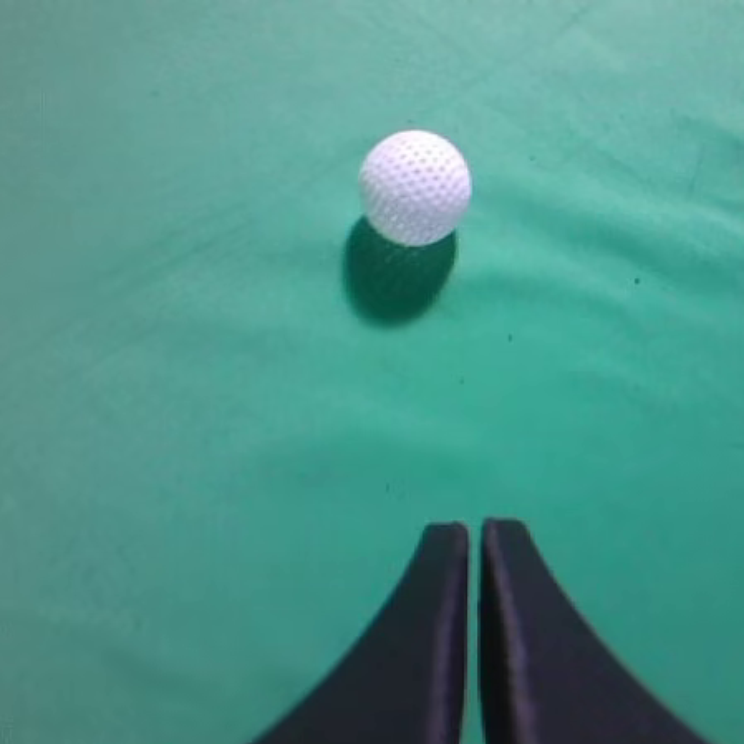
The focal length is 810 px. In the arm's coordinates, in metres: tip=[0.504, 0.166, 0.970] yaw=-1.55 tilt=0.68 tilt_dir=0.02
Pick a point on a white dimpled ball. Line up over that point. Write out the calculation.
White dimpled ball: at (415, 174)
Going straight down, the gripper lands at: (472, 614)
Error right in the image ≈ -0.020 m
Error up in the image ≈ 0.139 m
Image right, in the arm's axes = (cos(yaw), sin(yaw)) = (cos(-1.55), sin(-1.55)) = (0.021, -1.000)
Image up, in the arm's axes = (-sin(yaw), cos(yaw)) = (1.000, 0.021)
Move = error right × image right + error up × image up = -0.020 × (0.021, -1.000) + 0.139 × (1.000, 0.021) = (0.139, 0.023) m
New position = tip + move = (0.504, 0.166) + (0.139, 0.023) = (0.643, 0.189) m
Length of the move = √(0.139² + 0.023²) = 0.141 m
Lined up before the move (within 0.02 m)? 0.141 ≥ 0.02, so no
